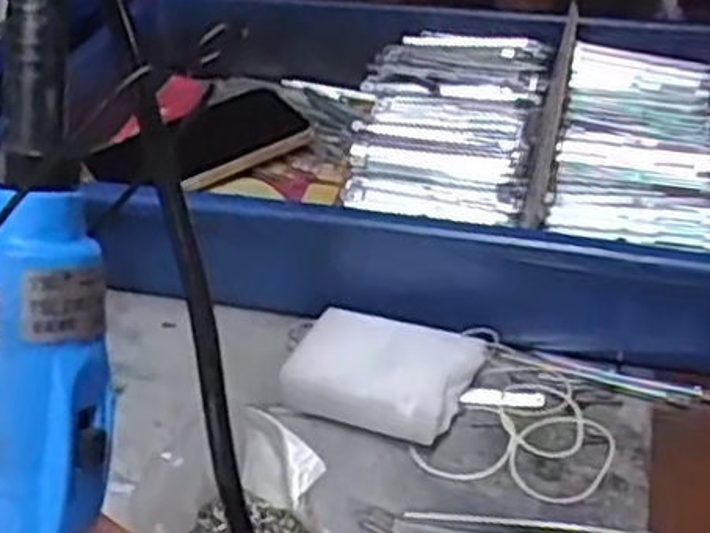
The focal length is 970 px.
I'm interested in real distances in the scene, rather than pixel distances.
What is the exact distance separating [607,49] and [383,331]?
263 millimetres

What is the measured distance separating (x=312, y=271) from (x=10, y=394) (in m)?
0.31

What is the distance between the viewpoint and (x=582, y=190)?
516 millimetres

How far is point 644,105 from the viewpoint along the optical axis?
595 mm

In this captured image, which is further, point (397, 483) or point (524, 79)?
point (524, 79)

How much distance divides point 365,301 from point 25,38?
32.6 cm

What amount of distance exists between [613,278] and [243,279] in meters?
0.19

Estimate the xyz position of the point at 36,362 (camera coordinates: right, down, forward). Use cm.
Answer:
(-6.5, 2.0, 19.5)

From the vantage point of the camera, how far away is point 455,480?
1.426 ft

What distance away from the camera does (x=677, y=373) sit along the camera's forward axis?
0.48 metres

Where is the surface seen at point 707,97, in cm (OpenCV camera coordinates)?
(21.2, -10.2, 59.9)

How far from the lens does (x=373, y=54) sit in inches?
26.65

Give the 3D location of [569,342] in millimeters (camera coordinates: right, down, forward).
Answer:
(106, 38, 491)

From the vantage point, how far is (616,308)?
462 mm

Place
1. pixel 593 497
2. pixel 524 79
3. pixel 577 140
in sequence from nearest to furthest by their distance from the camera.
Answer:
pixel 593 497
pixel 577 140
pixel 524 79

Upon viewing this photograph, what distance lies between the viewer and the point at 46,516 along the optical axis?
20.3 centimetres

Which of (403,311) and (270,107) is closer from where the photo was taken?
(403,311)

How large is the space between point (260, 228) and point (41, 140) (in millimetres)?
282

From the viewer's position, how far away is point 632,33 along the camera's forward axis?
599 millimetres

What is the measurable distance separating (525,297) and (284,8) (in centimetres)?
30.9

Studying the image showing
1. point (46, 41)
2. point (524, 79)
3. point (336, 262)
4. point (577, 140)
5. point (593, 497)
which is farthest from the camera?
point (524, 79)

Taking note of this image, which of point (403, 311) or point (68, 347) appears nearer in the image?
point (68, 347)

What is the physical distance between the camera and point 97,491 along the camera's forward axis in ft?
0.69
